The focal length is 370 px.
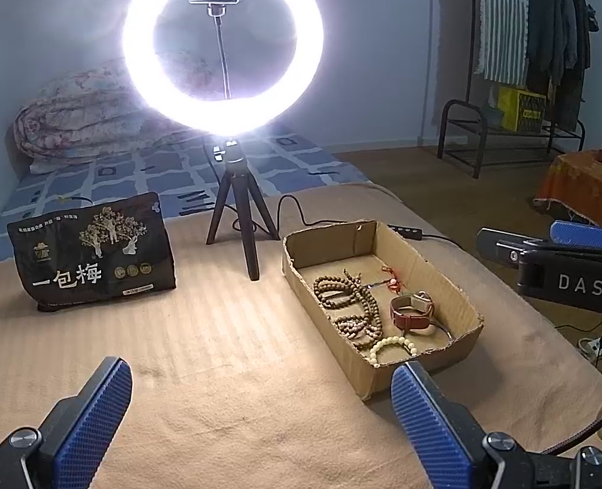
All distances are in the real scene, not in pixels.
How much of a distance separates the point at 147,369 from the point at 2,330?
0.27m

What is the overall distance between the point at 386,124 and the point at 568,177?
3.726 ft

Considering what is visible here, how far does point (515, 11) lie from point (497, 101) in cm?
63.0

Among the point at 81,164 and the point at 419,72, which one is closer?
the point at 81,164

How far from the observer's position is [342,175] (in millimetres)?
945

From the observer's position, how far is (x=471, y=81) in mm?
1911

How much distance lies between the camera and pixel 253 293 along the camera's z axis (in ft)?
1.71

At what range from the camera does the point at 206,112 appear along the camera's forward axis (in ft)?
1.53

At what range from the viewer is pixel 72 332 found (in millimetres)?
429

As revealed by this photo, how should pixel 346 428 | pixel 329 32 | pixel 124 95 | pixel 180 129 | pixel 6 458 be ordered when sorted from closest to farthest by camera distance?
pixel 6 458
pixel 346 428
pixel 124 95
pixel 180 129
pixel 329 32

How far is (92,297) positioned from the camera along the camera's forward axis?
0.48 metres

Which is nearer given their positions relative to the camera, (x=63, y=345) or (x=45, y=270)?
(x=63, y=345)

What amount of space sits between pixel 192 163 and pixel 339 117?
1216 mm

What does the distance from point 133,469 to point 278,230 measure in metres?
0.48

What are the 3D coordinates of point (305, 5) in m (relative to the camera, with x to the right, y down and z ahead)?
(0.015, -0.317, 0.414)

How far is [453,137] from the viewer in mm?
2348

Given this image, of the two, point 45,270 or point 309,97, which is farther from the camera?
point 309,97

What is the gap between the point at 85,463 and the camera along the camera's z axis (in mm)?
69

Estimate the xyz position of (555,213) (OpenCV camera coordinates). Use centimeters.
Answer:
(126.4, -17.1, 150.0)

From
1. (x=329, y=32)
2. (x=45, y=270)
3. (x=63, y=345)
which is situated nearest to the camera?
(x=63, y=345)

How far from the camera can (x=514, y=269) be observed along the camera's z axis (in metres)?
1.15

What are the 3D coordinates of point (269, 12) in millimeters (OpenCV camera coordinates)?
(-33, -307, 416)

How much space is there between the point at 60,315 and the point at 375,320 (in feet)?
1.48
